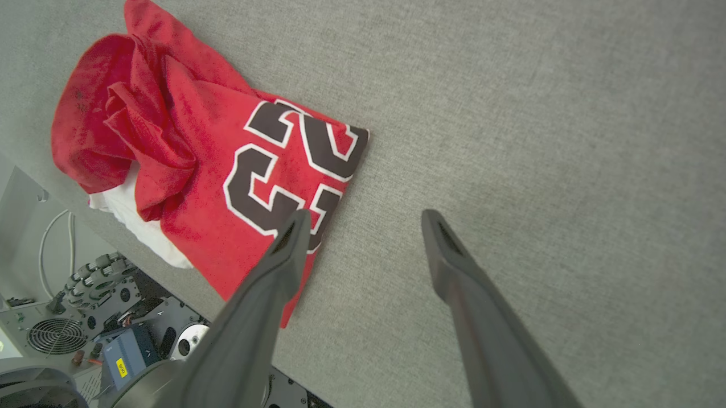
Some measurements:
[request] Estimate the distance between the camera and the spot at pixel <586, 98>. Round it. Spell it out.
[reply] sixteen centimetres
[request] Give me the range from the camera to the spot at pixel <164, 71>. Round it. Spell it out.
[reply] eighteen centimetres
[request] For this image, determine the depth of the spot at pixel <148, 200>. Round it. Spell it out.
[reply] eighteen centimetres
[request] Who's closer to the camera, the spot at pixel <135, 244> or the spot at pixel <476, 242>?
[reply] the spot at pixel <476, 242>
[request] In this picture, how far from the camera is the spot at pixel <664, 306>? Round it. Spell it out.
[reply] fourteen centimetres
